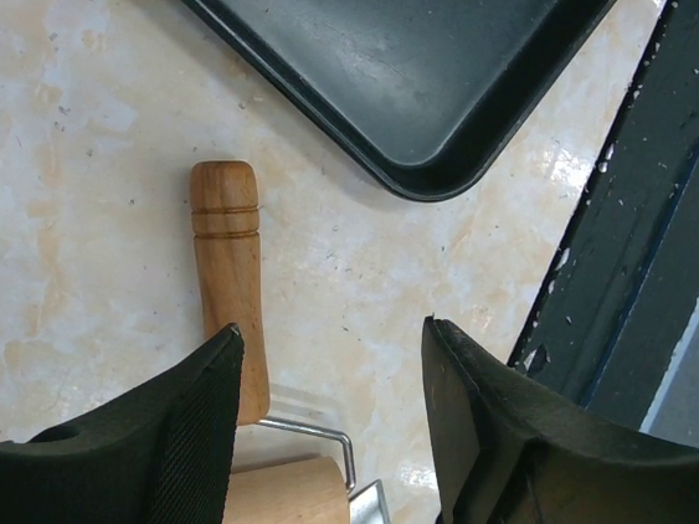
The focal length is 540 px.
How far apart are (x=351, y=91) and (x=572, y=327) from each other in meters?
0.198

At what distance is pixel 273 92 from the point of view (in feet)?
0.808

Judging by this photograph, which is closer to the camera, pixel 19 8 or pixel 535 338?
pixel 19 8

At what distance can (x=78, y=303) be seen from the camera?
0.234 metres

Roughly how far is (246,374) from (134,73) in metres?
0.137

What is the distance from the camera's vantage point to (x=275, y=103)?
24.8 cm

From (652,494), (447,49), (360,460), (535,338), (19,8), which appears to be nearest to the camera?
(652,494)

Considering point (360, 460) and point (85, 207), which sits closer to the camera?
point (85, 207)

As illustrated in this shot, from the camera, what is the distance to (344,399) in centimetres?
29.0

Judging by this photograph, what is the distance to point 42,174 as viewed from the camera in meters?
0.220

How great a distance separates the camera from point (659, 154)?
1.080 ft

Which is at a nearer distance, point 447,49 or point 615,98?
point 447,49

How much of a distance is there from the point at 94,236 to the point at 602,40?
0.943 ft

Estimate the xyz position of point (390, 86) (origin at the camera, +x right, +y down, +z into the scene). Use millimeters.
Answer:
(20, -86, 264)

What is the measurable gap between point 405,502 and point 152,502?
0.279 meters

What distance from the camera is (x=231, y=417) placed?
121mm

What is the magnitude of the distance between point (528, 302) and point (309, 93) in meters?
0.176

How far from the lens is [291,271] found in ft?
0.872

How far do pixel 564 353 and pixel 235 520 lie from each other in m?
0.216

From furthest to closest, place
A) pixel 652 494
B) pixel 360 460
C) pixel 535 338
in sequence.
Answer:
1. pixel 535 338
2. pixel 360 460
3. pixel 652 494

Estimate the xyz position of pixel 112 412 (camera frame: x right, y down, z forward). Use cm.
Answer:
(-3.8, 2.4, 8.4)

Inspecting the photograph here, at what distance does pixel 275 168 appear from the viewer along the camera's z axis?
0.253 metres

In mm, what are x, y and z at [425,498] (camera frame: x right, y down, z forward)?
(45, 143, 322)
